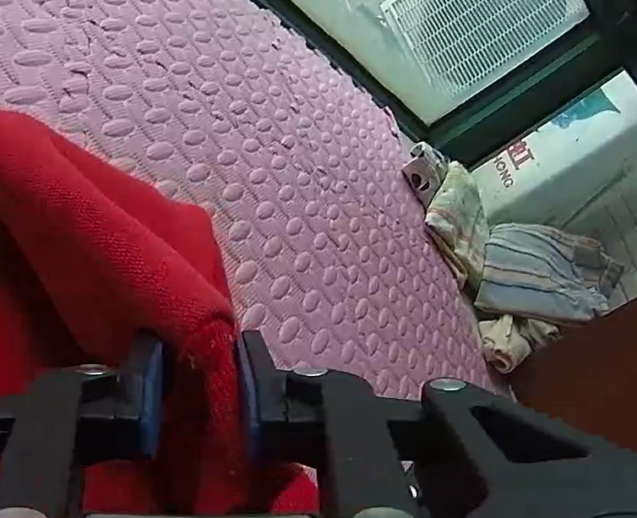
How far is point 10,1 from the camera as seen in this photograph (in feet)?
1.185

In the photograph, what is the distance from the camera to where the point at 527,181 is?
1302 millimetres

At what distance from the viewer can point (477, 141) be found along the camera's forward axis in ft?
3.657

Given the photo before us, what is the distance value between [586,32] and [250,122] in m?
0.726

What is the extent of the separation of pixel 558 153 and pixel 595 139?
3.46 inches

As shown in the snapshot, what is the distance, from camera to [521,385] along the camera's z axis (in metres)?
0.816

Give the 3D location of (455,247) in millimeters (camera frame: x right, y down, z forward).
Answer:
(189, -13, 847)

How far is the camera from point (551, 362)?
800mm

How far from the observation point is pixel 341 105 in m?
0.822

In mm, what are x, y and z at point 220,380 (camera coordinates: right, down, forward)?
(-23, 30, 149)

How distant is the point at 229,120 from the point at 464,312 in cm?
43.1

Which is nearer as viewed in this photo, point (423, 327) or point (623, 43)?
point (423, 327)

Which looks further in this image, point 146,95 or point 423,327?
point 423,327

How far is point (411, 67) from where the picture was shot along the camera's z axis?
101.0cm

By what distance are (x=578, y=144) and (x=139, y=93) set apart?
1068 mm

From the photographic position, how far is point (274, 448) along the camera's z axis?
10.8cm

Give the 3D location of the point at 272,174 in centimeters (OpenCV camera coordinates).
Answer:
(-4.0, -7.4, 55.2)

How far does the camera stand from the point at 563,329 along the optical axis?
81.7cm

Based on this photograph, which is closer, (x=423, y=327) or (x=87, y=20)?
(x=87, y=20)

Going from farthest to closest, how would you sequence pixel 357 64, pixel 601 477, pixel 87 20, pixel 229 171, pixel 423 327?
pixel 357 64 → pixel 423 327 → pixel 229 171 → pixel 87 20 → pixel 601 477

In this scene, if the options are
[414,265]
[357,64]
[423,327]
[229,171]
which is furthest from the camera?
[357,64]

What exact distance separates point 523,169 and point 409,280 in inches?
28.94

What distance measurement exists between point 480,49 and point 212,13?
557mm
